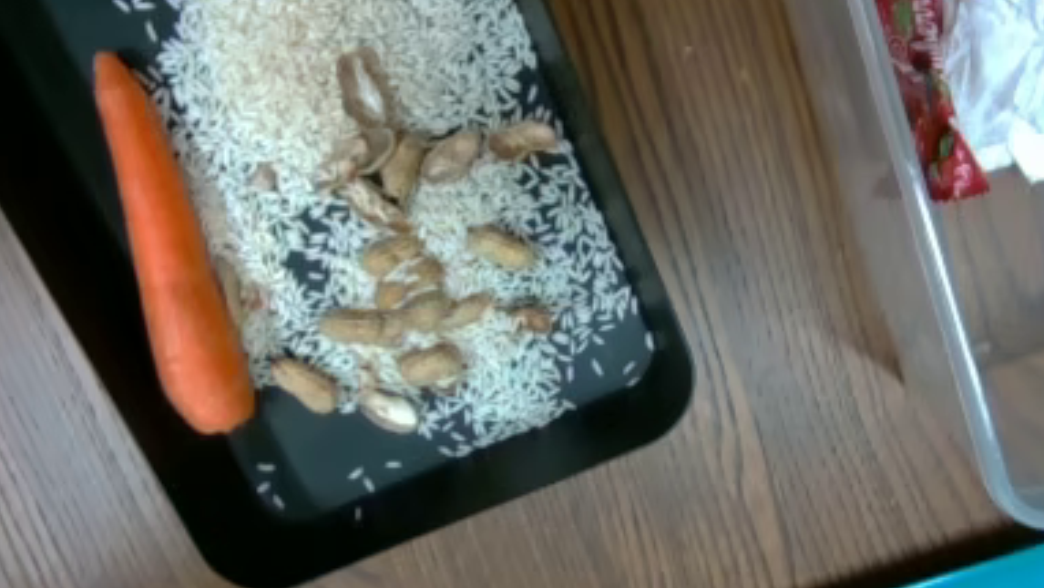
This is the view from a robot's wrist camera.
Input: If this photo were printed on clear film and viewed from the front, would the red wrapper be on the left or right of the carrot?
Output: right
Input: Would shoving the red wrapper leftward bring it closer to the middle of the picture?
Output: yes
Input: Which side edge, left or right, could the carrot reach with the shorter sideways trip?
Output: left
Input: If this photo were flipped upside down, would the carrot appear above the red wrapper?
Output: yes
